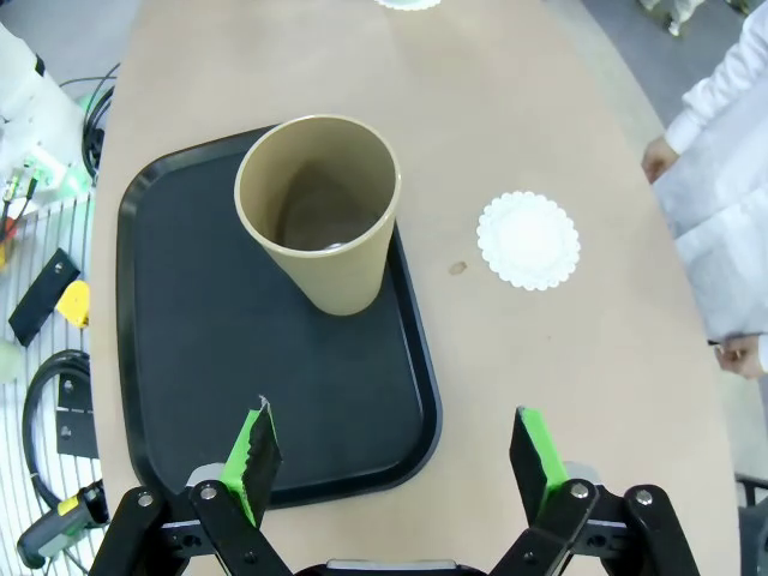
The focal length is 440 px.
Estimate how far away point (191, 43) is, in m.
0.449
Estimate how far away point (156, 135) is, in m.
0.410
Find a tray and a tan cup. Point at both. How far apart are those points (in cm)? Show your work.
Tray: pixel (217, 330), depth ~ 34.9 cm
Tan cup: pixel (318, 180), depth ~ 28.3 cm
Difference across the image ~ 14.4 cm
Depth difference = 34.9 - 28.3 = 6.6 cm
Straight-line distance = sqrt(difference across the image**2 + depth difference**2) = sqrt(14.4**2 + 6.6**2) = 15.8 cm
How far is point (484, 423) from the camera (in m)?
0.336
